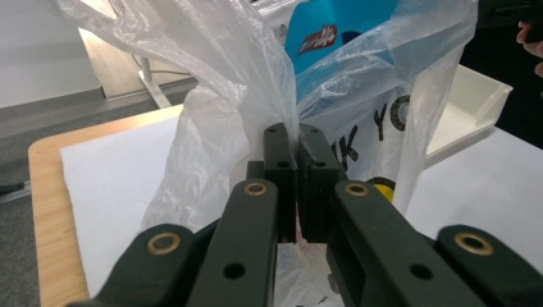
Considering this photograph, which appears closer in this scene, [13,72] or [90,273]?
[90,273]

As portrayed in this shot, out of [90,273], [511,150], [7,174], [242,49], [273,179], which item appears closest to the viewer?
[273,179]

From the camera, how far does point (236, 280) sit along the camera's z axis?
0.164 ft

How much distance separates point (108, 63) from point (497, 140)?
2209mm

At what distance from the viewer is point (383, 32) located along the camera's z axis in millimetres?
136

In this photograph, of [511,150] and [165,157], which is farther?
[511,150]

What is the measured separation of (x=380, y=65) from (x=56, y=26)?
1.695 m

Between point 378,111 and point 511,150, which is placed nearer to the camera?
point 378,111

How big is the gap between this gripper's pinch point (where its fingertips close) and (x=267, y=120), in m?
0.021

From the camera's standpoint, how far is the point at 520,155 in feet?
1.621

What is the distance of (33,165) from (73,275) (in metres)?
0.205

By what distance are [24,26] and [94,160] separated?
1.344m

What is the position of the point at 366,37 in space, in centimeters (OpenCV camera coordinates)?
(4.6, -5.7, 13.5)

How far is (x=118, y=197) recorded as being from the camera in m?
0.351

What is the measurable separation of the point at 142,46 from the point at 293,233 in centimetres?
11.6

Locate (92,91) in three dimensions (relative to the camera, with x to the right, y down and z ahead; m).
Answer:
(-1.023, -0.357, 1.579)

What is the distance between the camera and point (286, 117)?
4.69 inches

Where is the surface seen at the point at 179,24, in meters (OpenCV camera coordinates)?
(-0.043, -0.061, 0.130)

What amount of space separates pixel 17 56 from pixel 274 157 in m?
1.747

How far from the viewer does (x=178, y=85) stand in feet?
6.003

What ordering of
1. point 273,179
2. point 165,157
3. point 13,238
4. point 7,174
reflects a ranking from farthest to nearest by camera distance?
1. point 7,174
2. point 13,238
3. point 165,157
4. point 273,179

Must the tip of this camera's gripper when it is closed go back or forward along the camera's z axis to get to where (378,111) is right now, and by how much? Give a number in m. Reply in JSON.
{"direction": "forward", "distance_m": 0.034}

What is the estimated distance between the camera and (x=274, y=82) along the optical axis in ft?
0.401

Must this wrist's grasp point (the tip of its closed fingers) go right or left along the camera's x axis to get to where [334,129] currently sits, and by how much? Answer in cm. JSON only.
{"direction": "right", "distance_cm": 2.8}

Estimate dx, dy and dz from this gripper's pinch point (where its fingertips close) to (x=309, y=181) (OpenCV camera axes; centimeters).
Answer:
(0.7, 1.3, -2.3)

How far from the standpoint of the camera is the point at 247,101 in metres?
0.126

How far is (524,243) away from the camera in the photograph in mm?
354
